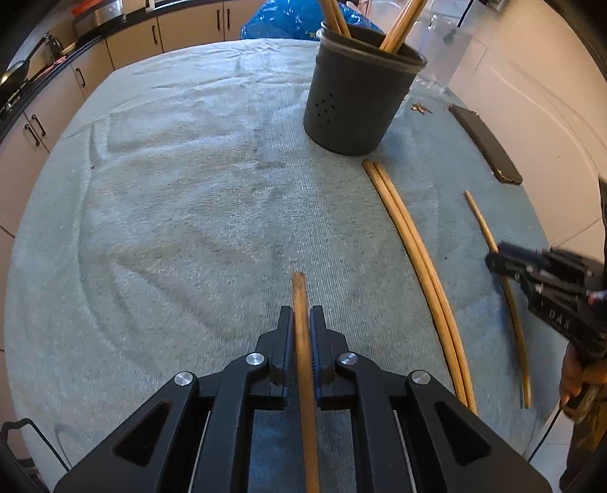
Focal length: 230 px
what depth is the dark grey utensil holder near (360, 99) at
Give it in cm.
13.2 centimeters
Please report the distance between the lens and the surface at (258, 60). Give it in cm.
25.0 centimeters
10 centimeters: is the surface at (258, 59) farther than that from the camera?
yes
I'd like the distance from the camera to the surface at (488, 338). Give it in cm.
13.7 centimeters
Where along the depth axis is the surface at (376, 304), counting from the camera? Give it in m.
0.138 meters
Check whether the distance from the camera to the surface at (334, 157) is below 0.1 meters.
no
